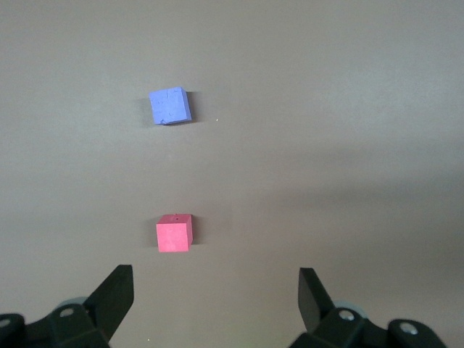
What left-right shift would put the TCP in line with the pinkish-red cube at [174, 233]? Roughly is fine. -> About 11 cm left, I think.
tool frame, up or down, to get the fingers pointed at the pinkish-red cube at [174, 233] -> Move down.
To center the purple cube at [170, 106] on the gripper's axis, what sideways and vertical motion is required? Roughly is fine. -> Shift 11 cm left and 16 cm up.
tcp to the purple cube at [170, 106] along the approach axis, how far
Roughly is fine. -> 36 cm forward.
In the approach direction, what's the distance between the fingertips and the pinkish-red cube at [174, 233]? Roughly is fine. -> 38 cm.
